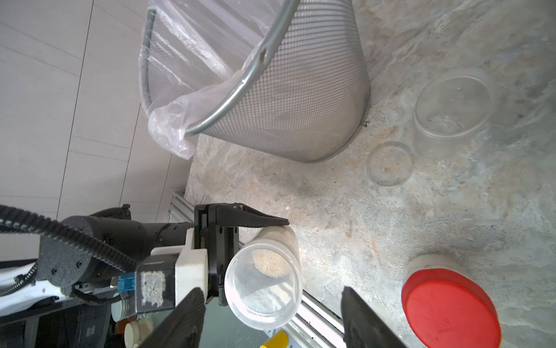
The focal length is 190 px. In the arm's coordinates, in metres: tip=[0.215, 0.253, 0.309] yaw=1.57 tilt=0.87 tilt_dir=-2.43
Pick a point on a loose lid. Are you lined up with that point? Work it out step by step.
Loose lid: at (389, 164)
Spot straight below the gripper: (377, 240)
Gap right in the picture ~ 0.026 m
Gap up in the picture ~ 0.119 m
Picture right, in the arm's axes = (cos(yaw), sin(yaw)) = (cos(1.57), sin(1.57)) = (0.001, 1.000)
Picture up, in the arm's axes = (-sin(yaw), cos(yaw)) = (-1.000, 0.001)
Move = gap right * picture right + gap up * picture up = 0.026 * (0.001, 1.000) + 0.119 * (-1.000, 0.001) = (-0.119, 0.026) m
Target = tip + move = (0.215, 0.253) + (-0.119, 0.026) = (0.096, 0.279) m
Length of the move = sqrt((-0.119)**2 + 0.026**2) = 0.122 m
Lined up (within 0.02 m)? 0.122 >= 0.02, so no
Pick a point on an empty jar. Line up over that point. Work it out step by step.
Empty jar: at (451, 105)
Spot straight below the gripper: (377, 240)
Gap right in the picture ~ 0.096 m
Gap up in the picture ~ 0.146 m
Picture right, in the arm's axes = (cos(yaw), sin(yaw)) = (cos(1.57), sin(1.57)) = (0.001, 1.000)
Picture up, in the arm's axes = (-sin(yaw), cos(yaw)) = (-1.000, 0.001)
Move = gap right * picture right + gap up * picture up = 0.096 * (0.001, 1.000) + 0.146 * (-1.000, 0.001) = (-0.146, 0.096) m
Target = tip + move = (0.215, 0.253) + (-0.146, 0.096) = (0.069, 0.349) m
Length of the move = sqrt((-0.146)**2 + 0.096**2) = 0.175 m
Already lined up (within 0.02 m)? 0.175 >= 0.02, so no
